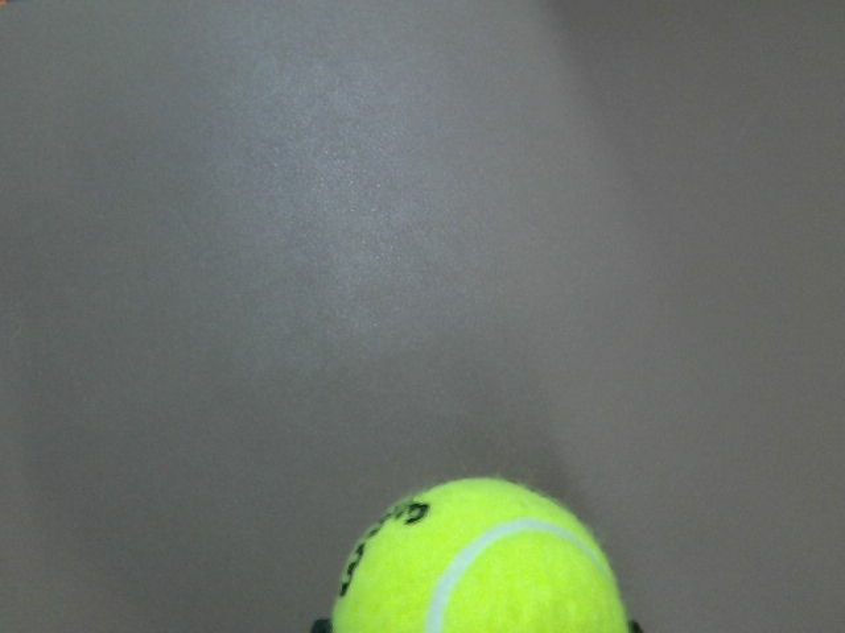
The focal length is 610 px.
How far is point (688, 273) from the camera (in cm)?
20.8
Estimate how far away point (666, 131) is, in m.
0.223
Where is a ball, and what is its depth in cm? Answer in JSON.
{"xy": [470, 554], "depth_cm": 12.1}
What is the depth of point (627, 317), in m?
0.202
